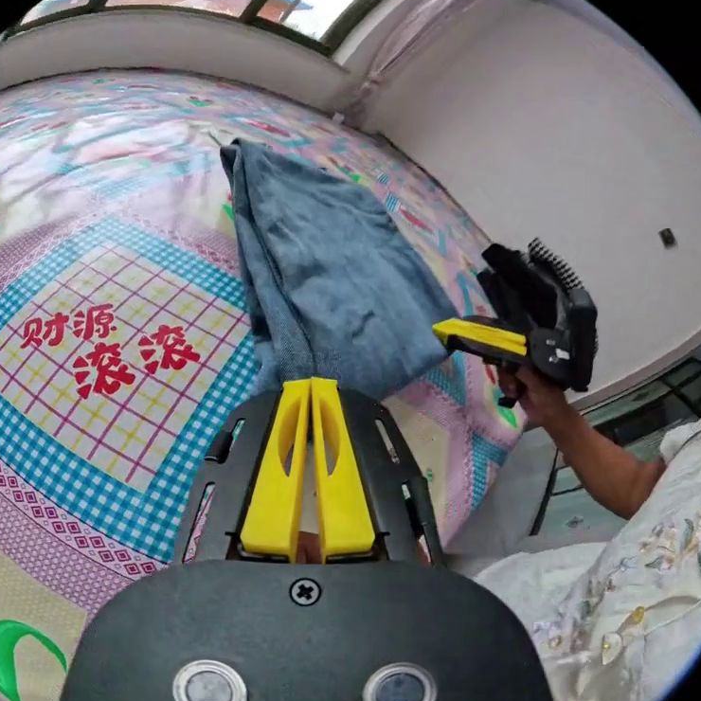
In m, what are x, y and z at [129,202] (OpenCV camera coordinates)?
(-0.237, -0.179, 0.208)

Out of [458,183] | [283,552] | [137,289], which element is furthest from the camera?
[458,183]

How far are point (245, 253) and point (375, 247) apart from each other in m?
0.183

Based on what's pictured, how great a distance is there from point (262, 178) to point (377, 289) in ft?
0.579

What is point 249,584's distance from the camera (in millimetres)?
38

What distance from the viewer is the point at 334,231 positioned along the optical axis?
30.7 cm

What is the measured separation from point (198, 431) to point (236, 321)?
0.326 ft

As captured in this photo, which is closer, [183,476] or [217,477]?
[217,477]

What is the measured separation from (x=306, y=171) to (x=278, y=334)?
26.6cm

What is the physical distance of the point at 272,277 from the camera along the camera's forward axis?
0.215 m

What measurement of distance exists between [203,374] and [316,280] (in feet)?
0.426

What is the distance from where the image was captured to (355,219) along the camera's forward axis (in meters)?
0.352

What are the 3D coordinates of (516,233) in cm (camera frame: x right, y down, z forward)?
(97.9, -70.2, 134.1)

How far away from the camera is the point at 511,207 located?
1.322 meters

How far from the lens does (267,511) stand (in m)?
0.062

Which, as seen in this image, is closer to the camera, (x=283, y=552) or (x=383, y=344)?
(x=283, y=552)

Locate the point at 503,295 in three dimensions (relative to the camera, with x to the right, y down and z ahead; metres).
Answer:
(0.465, -0.177, 0.741)

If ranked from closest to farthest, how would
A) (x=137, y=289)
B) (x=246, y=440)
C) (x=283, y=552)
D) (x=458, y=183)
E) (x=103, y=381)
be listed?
1. (x=283, y=552)
2. (x=246, y=440)
3. (x=103, y=381)
4. (x=137, y=289)
5. (x=458, y=183)

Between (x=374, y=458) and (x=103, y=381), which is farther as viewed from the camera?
(x=103, y=381)

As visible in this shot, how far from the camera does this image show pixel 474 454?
0.331m

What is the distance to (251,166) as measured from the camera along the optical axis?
0.237 metres

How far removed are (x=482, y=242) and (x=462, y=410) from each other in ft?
4.388

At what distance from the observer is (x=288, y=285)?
0.214 metres
